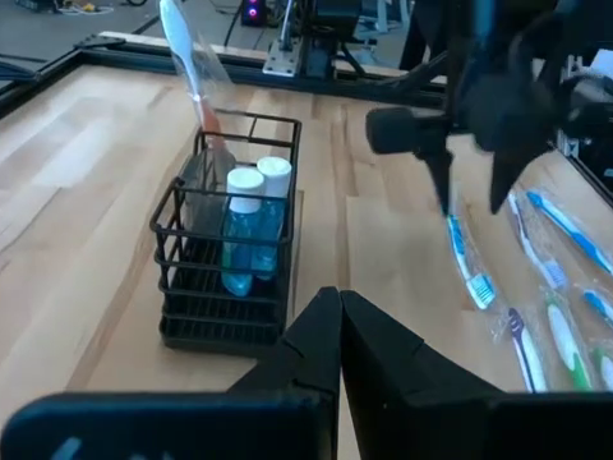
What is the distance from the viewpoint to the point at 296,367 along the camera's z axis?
0.210 feet

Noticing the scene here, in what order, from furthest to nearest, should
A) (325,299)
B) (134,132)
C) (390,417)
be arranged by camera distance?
(134,132), (325,299), (390,417)

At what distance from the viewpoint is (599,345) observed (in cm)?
32.1

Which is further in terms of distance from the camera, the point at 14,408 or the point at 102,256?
the point at 102,256

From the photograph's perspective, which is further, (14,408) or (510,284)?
(510,284)

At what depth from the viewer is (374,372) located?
71 mm

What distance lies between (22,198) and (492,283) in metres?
0.431

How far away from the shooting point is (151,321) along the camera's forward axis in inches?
11.23

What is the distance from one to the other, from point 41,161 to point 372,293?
36.0 cm

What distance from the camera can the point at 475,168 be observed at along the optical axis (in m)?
0.540

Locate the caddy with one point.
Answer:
[227, 262]

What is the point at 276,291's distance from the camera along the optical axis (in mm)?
268

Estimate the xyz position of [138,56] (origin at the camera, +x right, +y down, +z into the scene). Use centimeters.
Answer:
(-26.1, -26.9, 63.8)

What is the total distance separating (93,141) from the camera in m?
0.467

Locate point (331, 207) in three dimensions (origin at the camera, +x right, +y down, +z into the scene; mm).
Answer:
(25, -23, 426)

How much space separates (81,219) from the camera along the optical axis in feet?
1.191

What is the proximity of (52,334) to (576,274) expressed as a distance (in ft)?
1.439

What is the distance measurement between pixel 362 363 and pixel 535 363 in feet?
0.923
